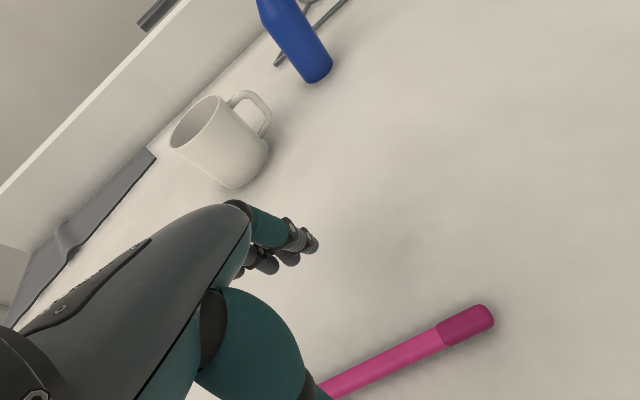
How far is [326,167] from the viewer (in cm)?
35.2

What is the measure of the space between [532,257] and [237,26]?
728 mm

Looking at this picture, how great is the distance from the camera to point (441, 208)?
0.817ft

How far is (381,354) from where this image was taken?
8.10 inches

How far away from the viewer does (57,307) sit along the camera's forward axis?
3.02 inches

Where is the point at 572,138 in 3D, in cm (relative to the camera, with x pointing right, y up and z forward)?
(17.9, 4.4, 22.1)

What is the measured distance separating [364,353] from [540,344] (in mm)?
108

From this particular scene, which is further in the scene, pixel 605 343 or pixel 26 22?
pixel 26 22

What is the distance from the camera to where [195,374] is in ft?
0.27

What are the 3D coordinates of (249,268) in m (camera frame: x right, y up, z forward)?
(-0.049, -0.047, 0.215)

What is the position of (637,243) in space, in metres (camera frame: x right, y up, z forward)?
(0.177, -0.024, 0.173)

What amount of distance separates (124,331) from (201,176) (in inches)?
18.71

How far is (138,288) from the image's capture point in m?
0.08

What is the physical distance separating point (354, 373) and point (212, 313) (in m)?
0.15

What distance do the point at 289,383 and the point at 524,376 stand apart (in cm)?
14.5

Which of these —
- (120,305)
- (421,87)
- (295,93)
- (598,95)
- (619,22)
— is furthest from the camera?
(295,93)

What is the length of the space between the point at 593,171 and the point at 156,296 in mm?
256

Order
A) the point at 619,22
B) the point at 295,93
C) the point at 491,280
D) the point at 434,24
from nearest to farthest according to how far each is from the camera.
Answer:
1. the point at 491,280
2. the point at 619,22
3. the point at 434,24
4. the point at 295,93

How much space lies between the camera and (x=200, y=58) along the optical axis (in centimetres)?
70.5

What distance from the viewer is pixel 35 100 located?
0.98m

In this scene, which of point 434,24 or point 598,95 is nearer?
point 598,95

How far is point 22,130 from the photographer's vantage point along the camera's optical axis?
101.1cm

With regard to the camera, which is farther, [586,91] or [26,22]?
[26,22]
